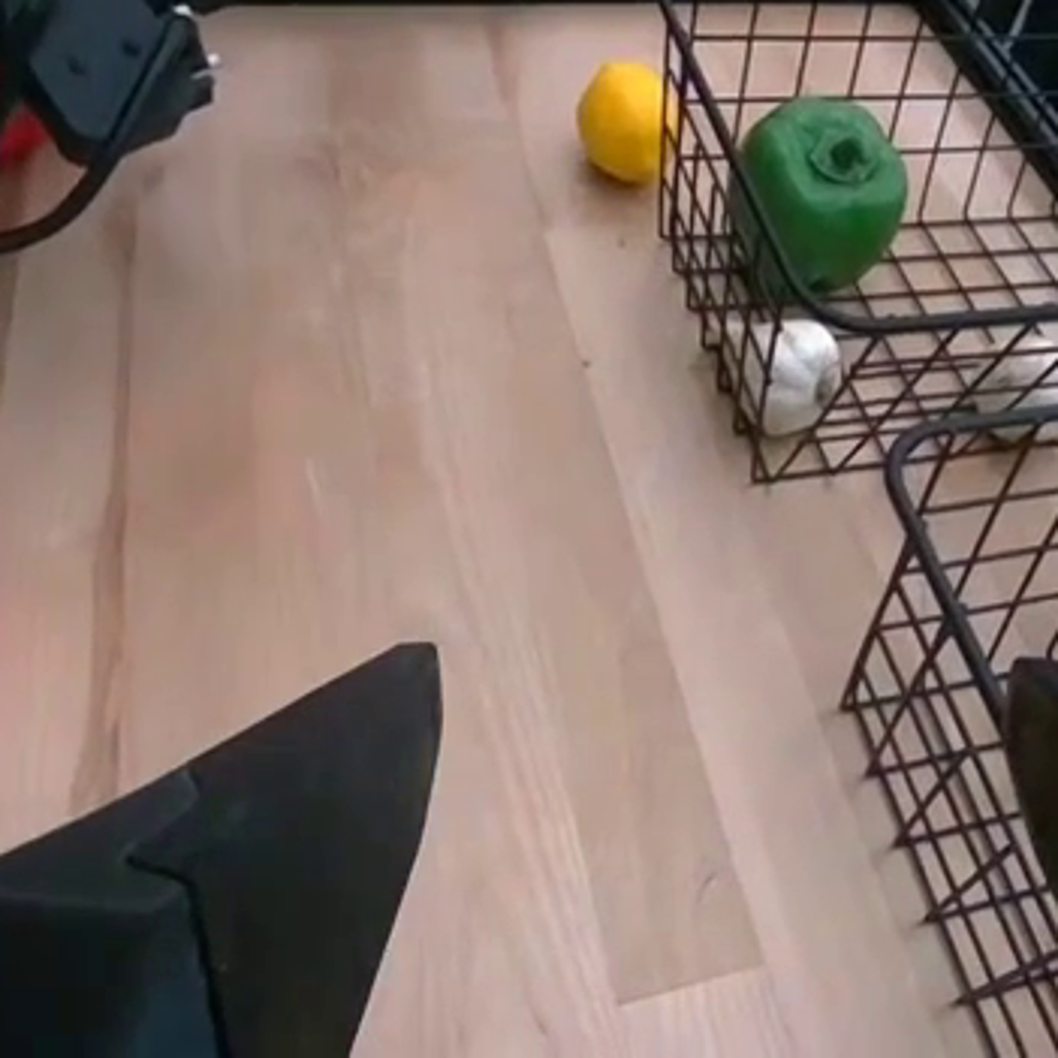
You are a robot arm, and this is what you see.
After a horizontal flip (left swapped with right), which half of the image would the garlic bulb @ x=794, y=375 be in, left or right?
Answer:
Left
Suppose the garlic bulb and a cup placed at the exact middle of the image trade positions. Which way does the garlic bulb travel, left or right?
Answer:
Left
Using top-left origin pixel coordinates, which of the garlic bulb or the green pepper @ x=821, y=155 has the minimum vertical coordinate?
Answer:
The green pepper
